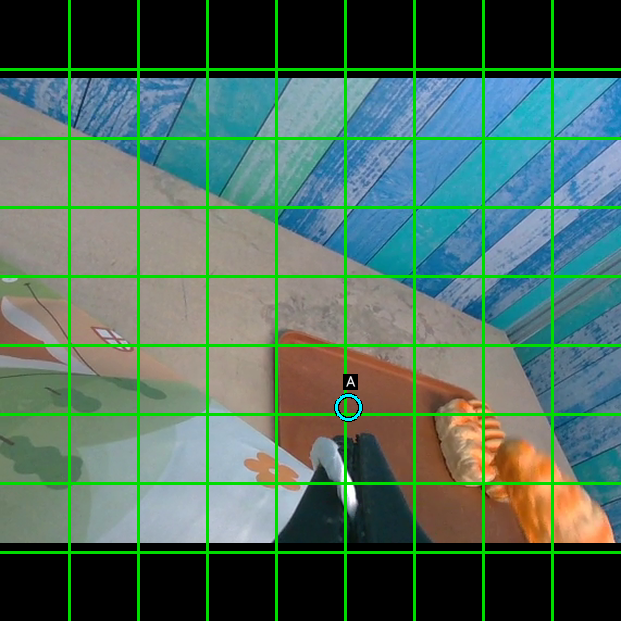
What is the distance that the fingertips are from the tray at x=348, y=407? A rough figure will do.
0.41 meters
